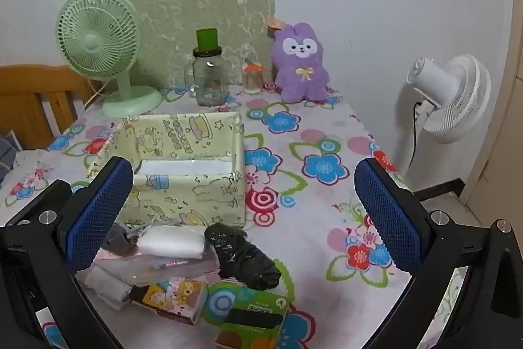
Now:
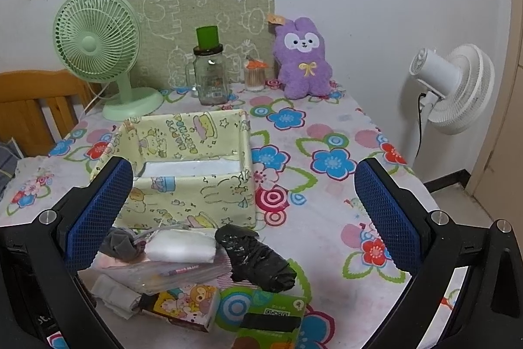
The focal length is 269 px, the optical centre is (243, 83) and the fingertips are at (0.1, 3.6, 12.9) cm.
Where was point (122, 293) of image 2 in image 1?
[114, 285]
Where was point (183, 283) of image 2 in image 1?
[172, 277]
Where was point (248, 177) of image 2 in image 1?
[239, 178]
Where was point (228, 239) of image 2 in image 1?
[217, 237]
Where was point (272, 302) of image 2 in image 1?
[256, 299]
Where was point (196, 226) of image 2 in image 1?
[187, 223]
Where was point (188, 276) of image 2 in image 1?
[177, 270]
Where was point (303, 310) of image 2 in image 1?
[285, 308]
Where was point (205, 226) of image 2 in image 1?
[196, 224]
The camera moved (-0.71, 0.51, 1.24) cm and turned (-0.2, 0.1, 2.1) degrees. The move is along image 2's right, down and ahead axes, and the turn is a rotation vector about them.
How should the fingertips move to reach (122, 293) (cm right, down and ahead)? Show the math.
Match in image 1: (114, 285)
Lens distortion: too large to triangulate
Depth by eye ≈ 19.7 cm
Right of the camera ≈ -12.8 cm
Down from the camera ≈ 22.3 cm
From the fingertips = (right, down, depth) − fingertips = (-12.8, 22.3, 19.7) − (0.1, 3.6, 12.9) = (-12.9, 18.7, 6.8) cm
Between the fingers? no
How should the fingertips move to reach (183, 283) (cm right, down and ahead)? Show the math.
Match in image 1: (172, 277)
Lens distortion: too large to triangulate
Depth by eye ≈ 20.8 cm
Right of the camera ≈ -6.0 cm
Down from the camera ≈ 20.0 cm
From the fingertips = (right, down, depth) − fingertips = (-6.0, 20.0, 20.8) − (0.1, 3.6, 12.9) = (-6.1, 16.4, 7.9) cm
Between the fingers? no
